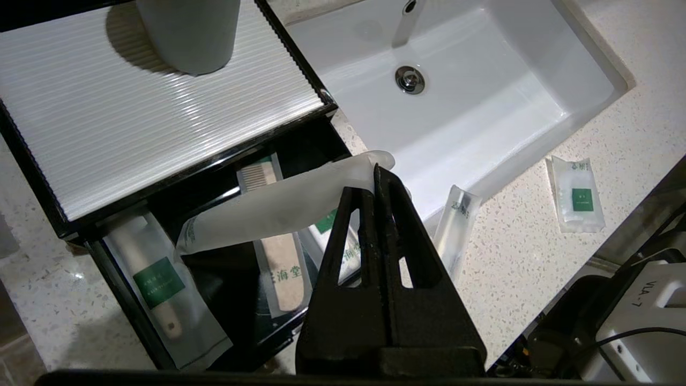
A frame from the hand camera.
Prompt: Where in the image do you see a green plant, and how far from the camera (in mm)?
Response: I don't see the green plant anywhere in the frame.

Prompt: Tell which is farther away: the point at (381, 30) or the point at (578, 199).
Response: That's the point at (381, 30).

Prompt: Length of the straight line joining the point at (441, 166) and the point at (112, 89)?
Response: Close to 435 mm.

